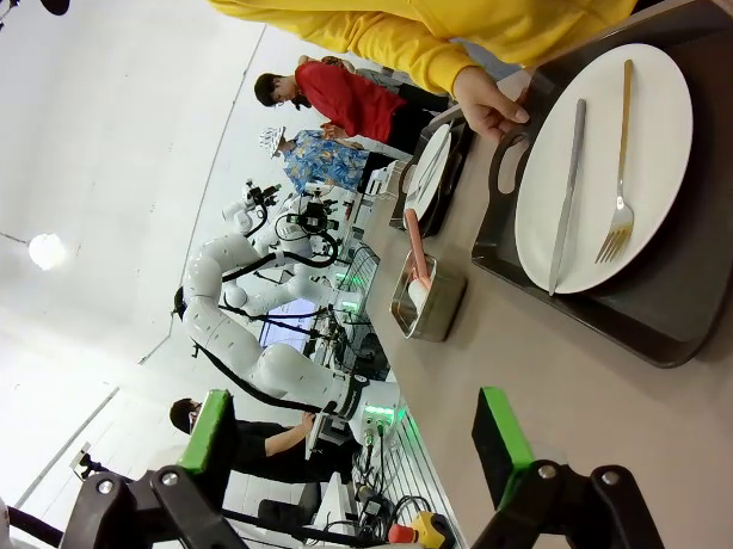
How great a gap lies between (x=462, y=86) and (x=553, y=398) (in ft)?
1.433

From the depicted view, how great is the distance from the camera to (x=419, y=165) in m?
1.073

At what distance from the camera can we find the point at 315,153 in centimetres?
329.1

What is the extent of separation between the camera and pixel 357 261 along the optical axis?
290.1cm

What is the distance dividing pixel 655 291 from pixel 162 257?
5559mm

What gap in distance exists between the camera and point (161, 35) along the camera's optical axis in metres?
4.393

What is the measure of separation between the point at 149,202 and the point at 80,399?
2630 millimetres

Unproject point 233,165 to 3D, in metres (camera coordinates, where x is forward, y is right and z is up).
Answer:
(5.144, -1.672, 1.378)

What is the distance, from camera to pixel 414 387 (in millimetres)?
685

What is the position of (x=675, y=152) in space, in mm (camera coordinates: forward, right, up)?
(256, 231, 93)

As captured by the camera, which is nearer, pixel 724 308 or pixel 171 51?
pixel 724 308

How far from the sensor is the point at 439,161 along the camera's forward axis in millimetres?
908

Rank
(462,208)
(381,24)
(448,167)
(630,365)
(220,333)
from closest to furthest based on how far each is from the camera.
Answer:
(630,365), (381,24), (462,208), (448,167), (220,333)

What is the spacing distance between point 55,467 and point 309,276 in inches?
95.31

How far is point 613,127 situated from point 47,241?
4045 mm

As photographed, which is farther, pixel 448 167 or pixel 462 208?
pixel 448 167

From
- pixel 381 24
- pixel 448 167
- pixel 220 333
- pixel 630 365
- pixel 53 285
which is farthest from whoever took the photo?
pixel 53 285

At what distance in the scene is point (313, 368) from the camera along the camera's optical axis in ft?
3.602

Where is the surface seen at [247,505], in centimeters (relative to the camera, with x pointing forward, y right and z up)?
(317.4, -100.1, -193.5)

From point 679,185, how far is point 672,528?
0.753ft

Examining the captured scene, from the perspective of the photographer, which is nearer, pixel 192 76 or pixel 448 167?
pixel 448 167

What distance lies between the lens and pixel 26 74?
12.707 feet

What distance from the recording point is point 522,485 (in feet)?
0.291
